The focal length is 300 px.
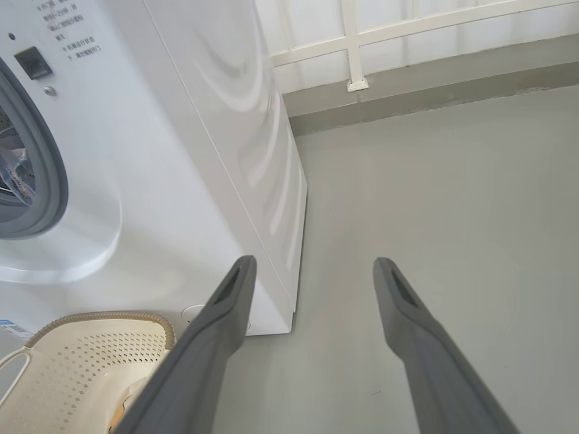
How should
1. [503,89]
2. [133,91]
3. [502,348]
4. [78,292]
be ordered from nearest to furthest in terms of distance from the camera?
1. [133,91]
2. [502,348]
3. [78,292]
4. [503,89]

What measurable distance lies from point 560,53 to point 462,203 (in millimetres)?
711

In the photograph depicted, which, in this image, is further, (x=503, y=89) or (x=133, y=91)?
(x=503, y=89)

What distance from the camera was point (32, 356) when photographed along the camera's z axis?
47.6 centimetres

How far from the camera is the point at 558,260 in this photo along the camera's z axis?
1.383 feet

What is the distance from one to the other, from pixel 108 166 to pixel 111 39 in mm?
118

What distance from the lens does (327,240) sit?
62.2 cm

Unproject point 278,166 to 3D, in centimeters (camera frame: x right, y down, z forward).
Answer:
(-1.7, -8.8, 52.6)

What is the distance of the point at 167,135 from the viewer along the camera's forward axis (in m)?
0.251

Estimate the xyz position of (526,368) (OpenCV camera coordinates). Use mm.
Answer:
(294, 188, 335)

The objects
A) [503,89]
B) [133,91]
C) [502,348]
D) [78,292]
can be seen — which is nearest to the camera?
[133,91]

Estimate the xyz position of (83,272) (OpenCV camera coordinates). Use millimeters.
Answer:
(-281, 76, 411)

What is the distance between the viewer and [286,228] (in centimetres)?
53.0

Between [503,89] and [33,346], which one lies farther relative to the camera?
[503,89]

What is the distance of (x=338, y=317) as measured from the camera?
48.0cm

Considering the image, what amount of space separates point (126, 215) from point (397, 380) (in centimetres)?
39.1

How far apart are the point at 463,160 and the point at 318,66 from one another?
60.7 cm

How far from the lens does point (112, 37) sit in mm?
204

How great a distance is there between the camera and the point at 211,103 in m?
0.313

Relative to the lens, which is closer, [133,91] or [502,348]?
[133,91]

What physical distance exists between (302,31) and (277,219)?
704 millimetres

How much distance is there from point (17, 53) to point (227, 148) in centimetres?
18.8

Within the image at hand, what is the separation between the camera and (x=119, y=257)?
369 millimetres
